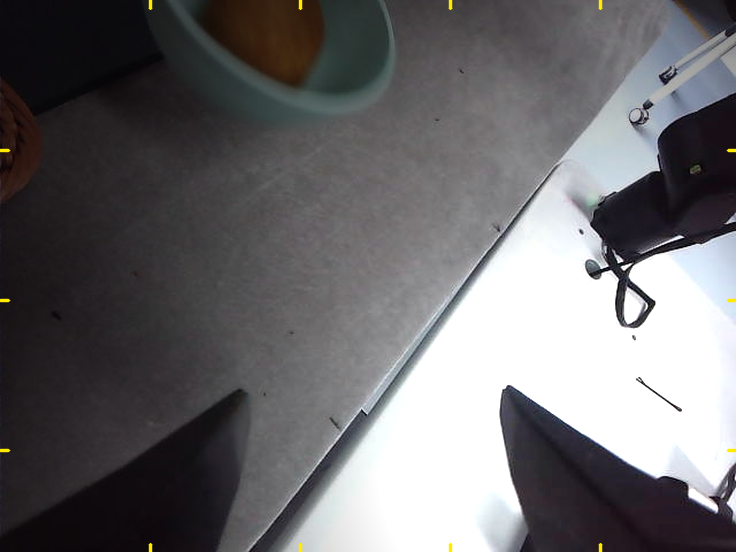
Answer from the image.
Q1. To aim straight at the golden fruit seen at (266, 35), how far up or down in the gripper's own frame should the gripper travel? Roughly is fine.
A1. 93 mm up

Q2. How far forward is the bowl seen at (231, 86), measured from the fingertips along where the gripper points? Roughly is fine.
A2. 155 mm

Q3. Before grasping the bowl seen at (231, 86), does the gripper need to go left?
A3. yep

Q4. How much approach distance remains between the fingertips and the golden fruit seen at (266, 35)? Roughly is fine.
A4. 195 mm

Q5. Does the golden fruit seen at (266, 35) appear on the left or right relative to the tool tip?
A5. left

